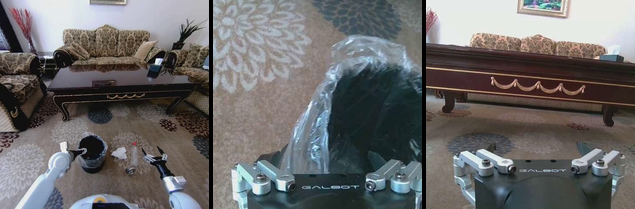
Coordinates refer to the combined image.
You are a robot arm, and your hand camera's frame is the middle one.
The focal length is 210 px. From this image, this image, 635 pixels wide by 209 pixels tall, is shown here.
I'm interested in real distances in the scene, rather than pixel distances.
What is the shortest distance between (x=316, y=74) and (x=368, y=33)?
0.979 feet

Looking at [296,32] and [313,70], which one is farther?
[296,32]

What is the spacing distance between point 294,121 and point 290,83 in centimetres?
10.2

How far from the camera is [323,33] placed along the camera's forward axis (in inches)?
25.43

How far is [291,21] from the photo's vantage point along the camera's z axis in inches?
24.57

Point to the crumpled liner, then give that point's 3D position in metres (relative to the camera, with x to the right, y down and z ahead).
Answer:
(365, 73), at (0.058, -0.037, 0.255)

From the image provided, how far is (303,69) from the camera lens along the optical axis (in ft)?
1.81

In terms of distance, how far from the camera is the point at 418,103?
0.29m

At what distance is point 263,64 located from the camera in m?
0.52

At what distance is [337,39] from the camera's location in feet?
2.15

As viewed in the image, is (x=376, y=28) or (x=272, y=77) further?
(x=376, y=28)

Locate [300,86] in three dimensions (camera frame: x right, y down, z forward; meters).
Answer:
(-0.044, -0.046, 0.520)

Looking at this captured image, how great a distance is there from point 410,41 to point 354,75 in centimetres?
64.2

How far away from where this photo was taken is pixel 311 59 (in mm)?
574

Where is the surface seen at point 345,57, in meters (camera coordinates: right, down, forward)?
(0.032, -0.054, 0.243)

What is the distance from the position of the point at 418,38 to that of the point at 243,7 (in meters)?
0.64

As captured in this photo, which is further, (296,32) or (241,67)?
(296,32)

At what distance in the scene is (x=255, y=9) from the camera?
0.60m
